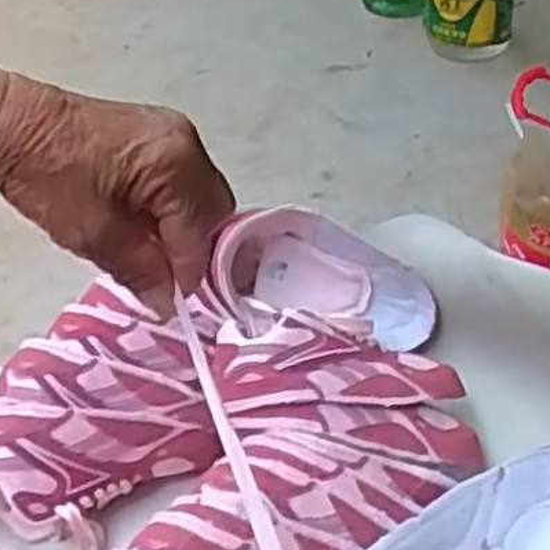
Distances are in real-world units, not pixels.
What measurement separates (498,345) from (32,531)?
0.490 meters

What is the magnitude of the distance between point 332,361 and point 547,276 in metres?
0.236

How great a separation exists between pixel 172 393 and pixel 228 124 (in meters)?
0.581

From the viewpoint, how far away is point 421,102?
1446mm

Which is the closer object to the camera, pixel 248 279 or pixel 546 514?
pixel 546 514

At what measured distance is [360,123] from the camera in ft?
4.696

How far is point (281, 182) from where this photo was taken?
1.324m

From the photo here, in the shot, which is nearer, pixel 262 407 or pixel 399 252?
pixel 262 407

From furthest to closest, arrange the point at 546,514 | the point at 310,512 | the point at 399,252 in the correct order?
the point at 399,252 > the point at 310,512 > the point at 546,514

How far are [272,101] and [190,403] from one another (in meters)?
0.687

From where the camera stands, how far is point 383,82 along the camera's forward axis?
1544 millimetres

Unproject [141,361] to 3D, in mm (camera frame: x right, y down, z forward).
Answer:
(-136, 86, 975)

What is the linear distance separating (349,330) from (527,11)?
1.097m

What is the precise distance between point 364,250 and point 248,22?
2.709ft

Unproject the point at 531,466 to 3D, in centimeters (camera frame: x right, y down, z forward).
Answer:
(16.3, 12.0, 57.5)

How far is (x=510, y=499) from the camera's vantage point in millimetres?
575

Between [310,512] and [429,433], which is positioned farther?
[429,433]

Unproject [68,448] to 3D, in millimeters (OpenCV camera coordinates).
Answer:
(-186, 155, 886)

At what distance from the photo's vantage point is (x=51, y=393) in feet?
3.036

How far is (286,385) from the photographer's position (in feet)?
2.856

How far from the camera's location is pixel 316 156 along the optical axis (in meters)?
1.370

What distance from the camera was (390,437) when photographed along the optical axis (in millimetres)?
876

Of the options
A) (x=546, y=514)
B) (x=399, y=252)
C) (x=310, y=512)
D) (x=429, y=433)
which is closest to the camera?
(x=546, y=514)
